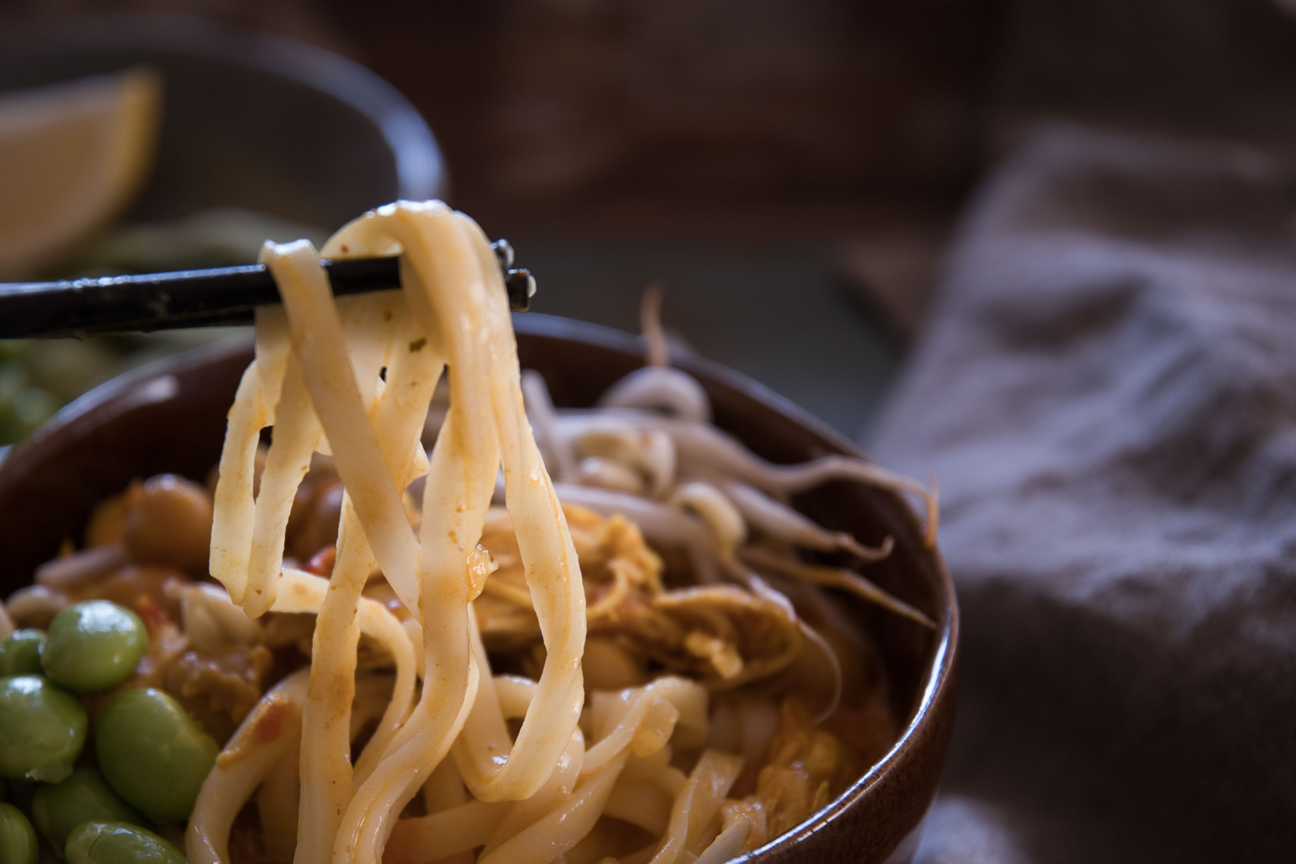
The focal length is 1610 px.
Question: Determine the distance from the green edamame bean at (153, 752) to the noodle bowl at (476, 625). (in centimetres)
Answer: The distance is about 4.0 centimeters.

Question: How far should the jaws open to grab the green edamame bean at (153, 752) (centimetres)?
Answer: 1.2 centimeters

